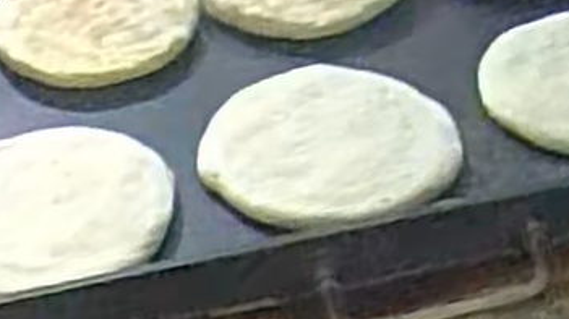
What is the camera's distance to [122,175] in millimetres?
639

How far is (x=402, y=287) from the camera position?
0.621 metres

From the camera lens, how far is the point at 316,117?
2.235 feet

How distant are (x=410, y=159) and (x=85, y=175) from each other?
166 mm

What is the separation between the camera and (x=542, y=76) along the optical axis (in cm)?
70.4

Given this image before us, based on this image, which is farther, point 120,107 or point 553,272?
point 120,107

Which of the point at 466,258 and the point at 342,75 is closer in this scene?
the point at 466,258

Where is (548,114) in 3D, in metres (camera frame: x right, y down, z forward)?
(0.138, -0.024, 0.682)

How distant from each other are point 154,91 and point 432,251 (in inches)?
7.90

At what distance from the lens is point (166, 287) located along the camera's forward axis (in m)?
0.575

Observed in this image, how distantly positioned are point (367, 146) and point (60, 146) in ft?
0.525

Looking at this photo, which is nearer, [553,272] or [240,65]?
[553,272]

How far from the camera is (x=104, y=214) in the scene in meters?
0.622

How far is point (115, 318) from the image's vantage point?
57.9 centimetres

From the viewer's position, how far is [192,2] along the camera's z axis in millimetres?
766

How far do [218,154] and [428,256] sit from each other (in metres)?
0.127

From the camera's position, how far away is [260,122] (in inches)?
26.82

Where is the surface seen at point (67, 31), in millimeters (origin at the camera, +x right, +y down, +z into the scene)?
(-129, -76, 745)

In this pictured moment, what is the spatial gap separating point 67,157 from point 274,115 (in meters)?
0.114

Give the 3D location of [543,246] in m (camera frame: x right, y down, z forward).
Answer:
(0.123, 0.041, 0.626)

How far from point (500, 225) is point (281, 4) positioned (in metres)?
0.228
